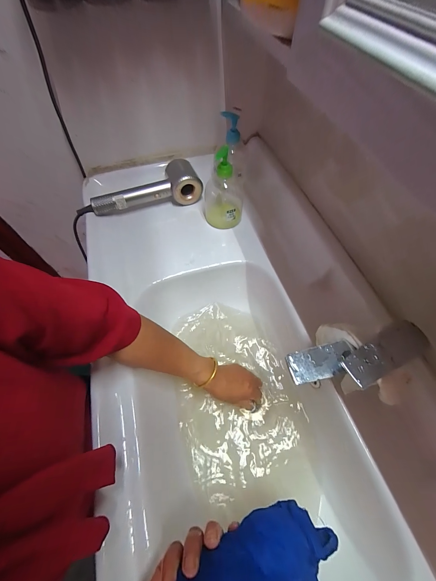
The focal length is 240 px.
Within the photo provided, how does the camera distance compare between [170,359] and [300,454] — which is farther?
[300,454]

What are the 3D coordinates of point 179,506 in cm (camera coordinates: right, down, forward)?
(-5.8, 33.2, 37.5)

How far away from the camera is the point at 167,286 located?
1.691 feet

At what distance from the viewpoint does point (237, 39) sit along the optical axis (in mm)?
468

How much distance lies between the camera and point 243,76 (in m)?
0.589

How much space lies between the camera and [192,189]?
587 mm

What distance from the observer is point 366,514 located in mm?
351

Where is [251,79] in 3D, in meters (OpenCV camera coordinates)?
(0.081, -0.513, 0.592)

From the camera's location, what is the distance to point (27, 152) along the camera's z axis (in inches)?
21.89

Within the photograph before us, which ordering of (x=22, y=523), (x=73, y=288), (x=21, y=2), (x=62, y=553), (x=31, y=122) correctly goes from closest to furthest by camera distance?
(x=22, y=523)
(x=62, y=553)
(x=73, y=288)
(x=21, y=2)
(x=31, y=122)

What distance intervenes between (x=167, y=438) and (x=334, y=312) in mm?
380

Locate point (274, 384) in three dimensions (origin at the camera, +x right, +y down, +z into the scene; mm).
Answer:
(112, 188, 484)

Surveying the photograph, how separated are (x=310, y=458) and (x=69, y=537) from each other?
0.372 meters

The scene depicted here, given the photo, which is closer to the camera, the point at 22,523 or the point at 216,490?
the point at 22,523

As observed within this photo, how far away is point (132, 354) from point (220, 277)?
26.0cm

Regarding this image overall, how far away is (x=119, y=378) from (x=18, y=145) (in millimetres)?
565

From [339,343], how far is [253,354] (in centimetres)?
24.0

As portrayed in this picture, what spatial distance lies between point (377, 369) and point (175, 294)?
0.386 metres

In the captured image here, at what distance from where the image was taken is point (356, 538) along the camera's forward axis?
0.339 metres

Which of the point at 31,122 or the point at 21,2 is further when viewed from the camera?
the point at 31,122

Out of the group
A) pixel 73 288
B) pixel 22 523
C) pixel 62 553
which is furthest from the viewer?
pixel 73 288

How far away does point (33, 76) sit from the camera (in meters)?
0.435

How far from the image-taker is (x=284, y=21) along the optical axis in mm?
399
